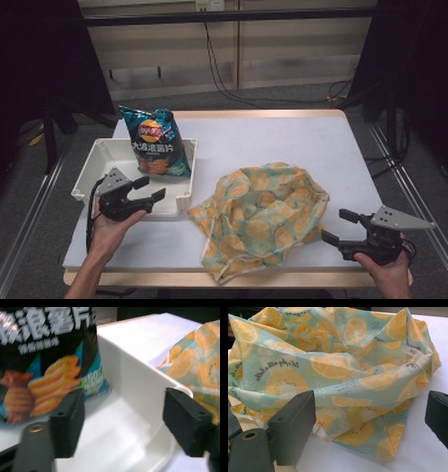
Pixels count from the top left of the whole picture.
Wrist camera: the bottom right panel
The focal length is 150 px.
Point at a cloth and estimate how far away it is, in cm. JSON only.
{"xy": [342, 376], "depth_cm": 16.1}
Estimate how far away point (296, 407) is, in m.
0.076
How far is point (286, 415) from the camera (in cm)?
6.8
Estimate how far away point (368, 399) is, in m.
0.148
